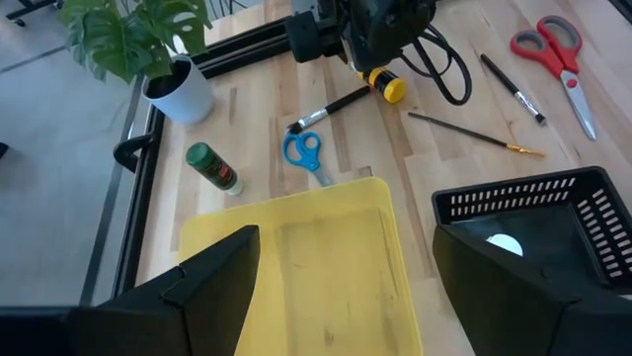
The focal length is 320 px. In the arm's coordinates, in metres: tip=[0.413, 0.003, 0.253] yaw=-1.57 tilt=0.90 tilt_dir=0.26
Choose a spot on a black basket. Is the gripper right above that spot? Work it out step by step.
Black basket: at (563, 209)
Going straight down, the gripper lands at: (407, 319)
Error right in the image ≈ 0.173 m
Error up in the image ≈ 0.100 m
Image right, in the arm's axes = (cos(yaw), sin(yaw)) = (cos(-1.57), sin(-1.57)) = (0.001, -1.000)
Image up, in the arm's axes = (-sin(yaw), cos(yaw)) = (1.000, 0.001)
Move = error right × image right + error up × image up = 0.173 × (0.001, -1.000) + 0.100 × (1.000, 0.001) = (0.100, -0.173) m
New position = tip + move = (0.413, 0.003) + (0.100, -0.173) = (0.513, -0.170) m
Distance to move = √(0.100² + (-0.173)²) = 0.200 m
Lined up (within 0.02 m)? 0.200 ≥ 0.02, so no
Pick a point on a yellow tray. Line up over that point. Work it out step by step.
Yellow tray: at (332, 305)
Going straight down, the gripper lands at: (407, 319)
Error right in the image ≈ -0.081 m
Error up in the image ≈ 0.017 m
Image right, in the arm's axes = (cos(yaw), sin(yaw)) = (cos(-1.57), sin(-1.57)) = (0.001, -1.000)
Image up, in the arm's axes = (-sin(yaw), cos(yaw)) = (1.000, 0.001)
Move = error right × image right + error up × image up = -0.081 × (0.001, -1.000) + 0.017 × (1.000, 0.001) = (0.017, 0.081) m
New position = tip + move = (0.413, 0.003) + (0.017, 0.081) = (0.430, 0.084) m
Distance to move = √(0.017² + 0.081²) = 0.083 m
Lined up to begin with (within 0.02 m)? 0.083 ≥ 0.02, so no
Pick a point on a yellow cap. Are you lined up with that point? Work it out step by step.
Yellow cap: at (396, 87)
Going straight down, the gripper lands at: (407, 319)
Error right in the image ≈ 0.025 m, ignoring height (the point only appears left of the landing spot because of the viewpoint)
Error up in the image ≈ 0.289 m
Image right, in the arm's axes = (cos(yaw), sin(yaw)) = (cos(-1.57), sin(-1.57)) = (0.001, -1.000)
Image up, in the arm's axes = (-sin(yaw), cos(yaw)) = (1.000, 0.001)
Move = error right × image right + error up × image up = 0.025 × (0.001, -1.000) + 0.289 × (1.000, 0.001) = (0.289, -0.025) m
New position = tip + move = (0.413, 0.003) + (0.289, -0.025) = (0.702, -0.022) m
Distance to move = √(0.289² + (-0.025)²) = 0.290 m
Lined up (within 0.02 m)? 0.290 ≥ 0.02, so no
